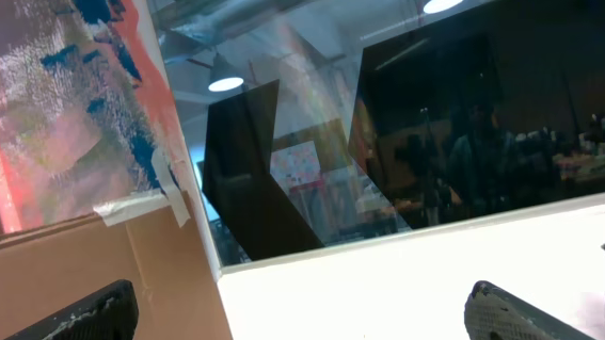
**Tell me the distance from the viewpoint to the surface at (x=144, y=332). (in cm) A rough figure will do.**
Around 64 centimeters.

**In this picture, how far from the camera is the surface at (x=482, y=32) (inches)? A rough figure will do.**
Around 28 inches.

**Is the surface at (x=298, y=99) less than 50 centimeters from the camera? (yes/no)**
No.

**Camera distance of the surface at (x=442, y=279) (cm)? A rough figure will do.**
Around 73 centimeters.

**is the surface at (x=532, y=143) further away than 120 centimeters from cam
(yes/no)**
No.

